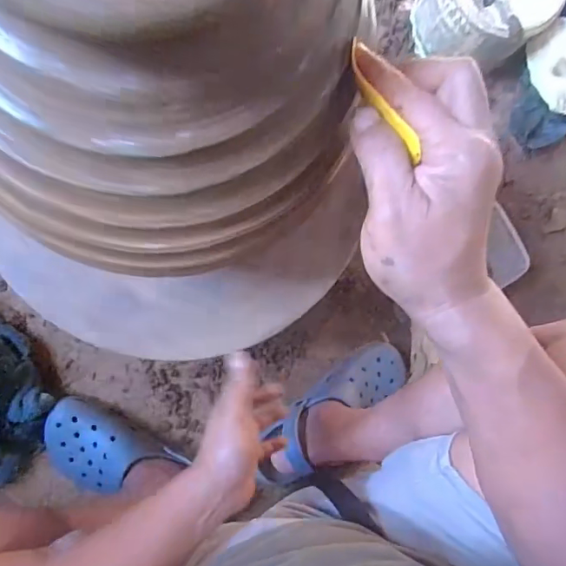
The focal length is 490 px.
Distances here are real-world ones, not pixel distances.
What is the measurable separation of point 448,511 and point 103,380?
0.517m

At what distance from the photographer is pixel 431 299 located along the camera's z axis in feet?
0.915

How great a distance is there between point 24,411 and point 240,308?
1.186 ft

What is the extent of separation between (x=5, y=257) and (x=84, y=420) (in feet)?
0.937

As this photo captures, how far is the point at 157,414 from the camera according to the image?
70.7 cm

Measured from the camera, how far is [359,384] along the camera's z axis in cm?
69.6

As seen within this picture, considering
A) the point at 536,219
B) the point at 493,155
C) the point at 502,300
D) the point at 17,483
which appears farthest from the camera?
the point at 536,219

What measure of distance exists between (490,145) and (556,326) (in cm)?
23.7

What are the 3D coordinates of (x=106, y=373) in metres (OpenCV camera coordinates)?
(-0.266, 0.140, 0.706)

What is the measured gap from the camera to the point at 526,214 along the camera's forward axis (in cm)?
85.0

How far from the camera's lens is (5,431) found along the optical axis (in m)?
0.619

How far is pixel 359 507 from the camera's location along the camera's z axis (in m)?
0.444

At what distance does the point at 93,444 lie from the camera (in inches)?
24.84

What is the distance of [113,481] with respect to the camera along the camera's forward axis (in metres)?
0.619

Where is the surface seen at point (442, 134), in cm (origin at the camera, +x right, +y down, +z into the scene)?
(7.8, -7.1, 26.0)

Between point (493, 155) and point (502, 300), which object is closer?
point (493, 155)

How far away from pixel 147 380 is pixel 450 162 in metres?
0.576

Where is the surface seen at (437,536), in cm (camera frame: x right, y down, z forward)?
(13.0, 21.6, 39.0)

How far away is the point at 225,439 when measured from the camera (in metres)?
0.411

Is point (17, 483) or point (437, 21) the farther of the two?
point (437, 21)

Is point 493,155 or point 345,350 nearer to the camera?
point 493,155

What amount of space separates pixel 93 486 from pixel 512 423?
556 millimetres

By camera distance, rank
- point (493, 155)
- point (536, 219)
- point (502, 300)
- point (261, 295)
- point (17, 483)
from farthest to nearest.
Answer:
1. point (536, 219)
2. point (17, 483)
3. point (261, 295)
4. point (502, 300)
5. point (493, 155)
